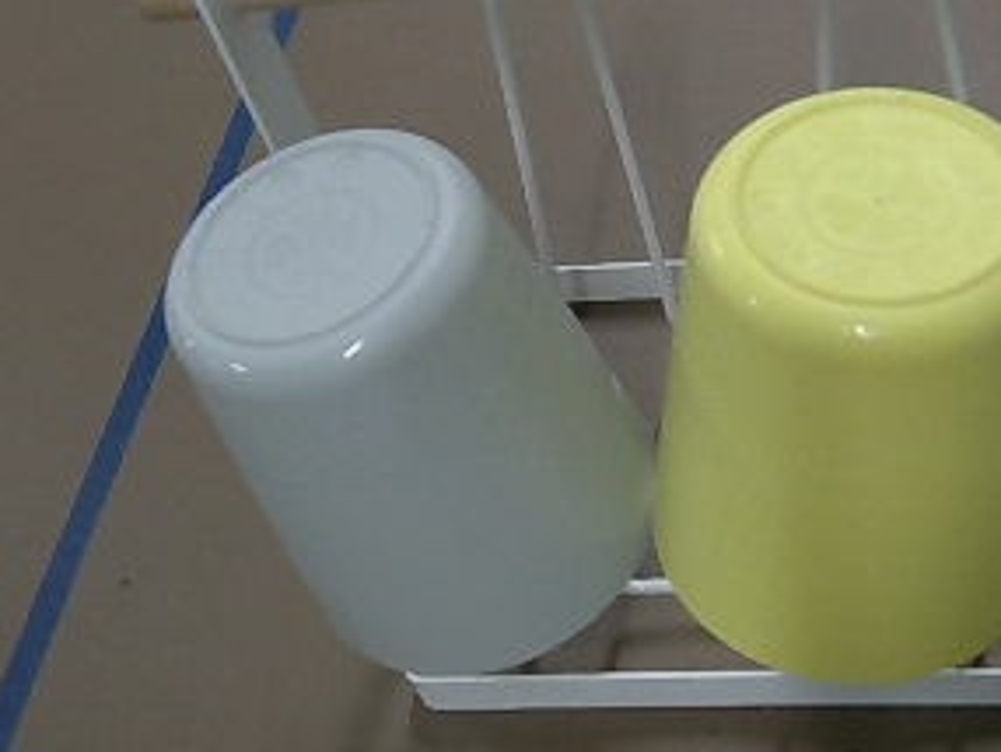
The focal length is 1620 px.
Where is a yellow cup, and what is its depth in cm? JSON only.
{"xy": [862, 417], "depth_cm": 24.6}
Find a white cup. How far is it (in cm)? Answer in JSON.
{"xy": [442, 452], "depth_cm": 26.4}
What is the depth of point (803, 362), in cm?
24.1
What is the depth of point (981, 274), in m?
0.238
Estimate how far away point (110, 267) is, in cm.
51.4
